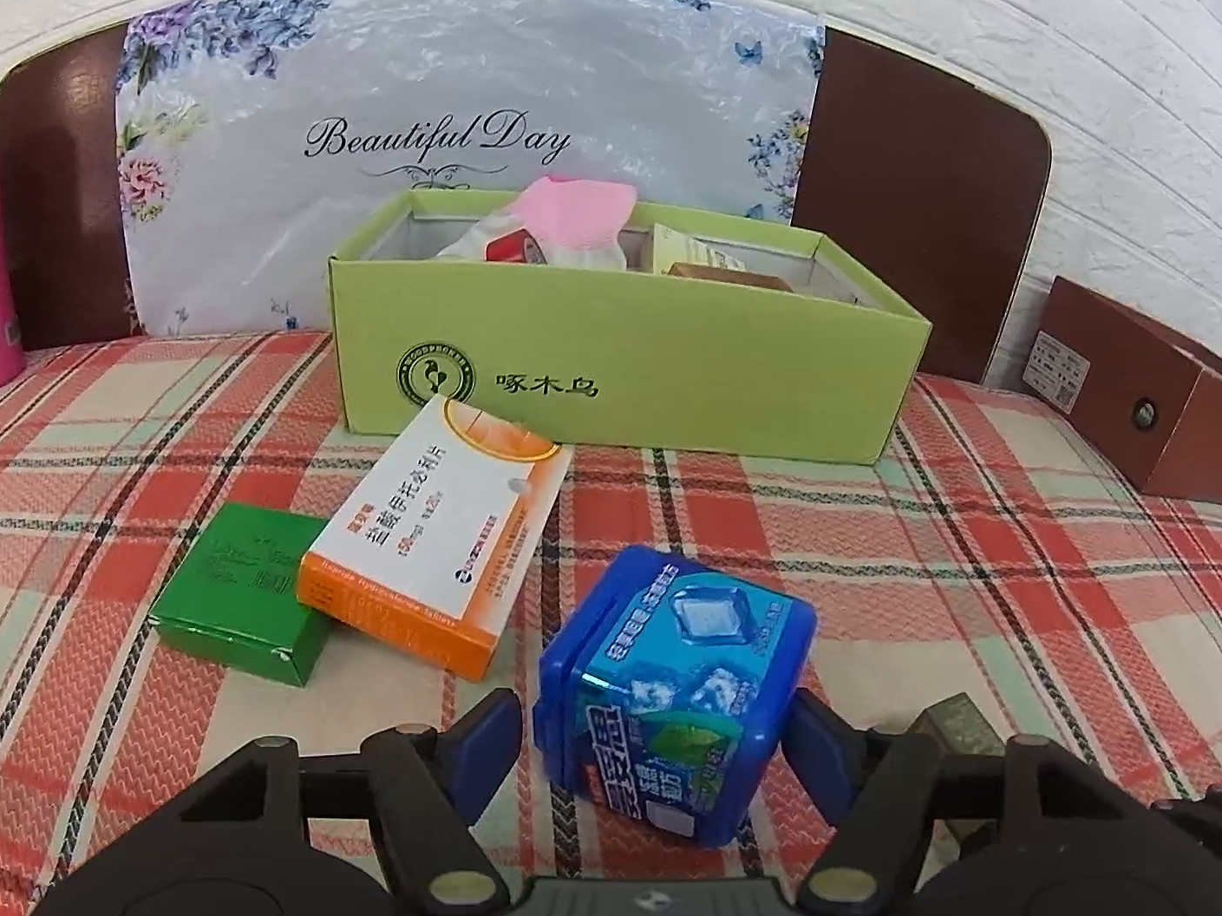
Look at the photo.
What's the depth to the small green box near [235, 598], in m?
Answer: 0.177 m.
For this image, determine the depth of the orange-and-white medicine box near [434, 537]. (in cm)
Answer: 20.1 cm.
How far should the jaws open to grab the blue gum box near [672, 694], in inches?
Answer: 2.1 in.
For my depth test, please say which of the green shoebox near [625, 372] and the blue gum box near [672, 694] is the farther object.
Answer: The green shoebox.
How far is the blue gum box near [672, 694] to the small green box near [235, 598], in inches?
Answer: 5.8 in.
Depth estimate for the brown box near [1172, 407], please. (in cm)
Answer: 34.1 cm.
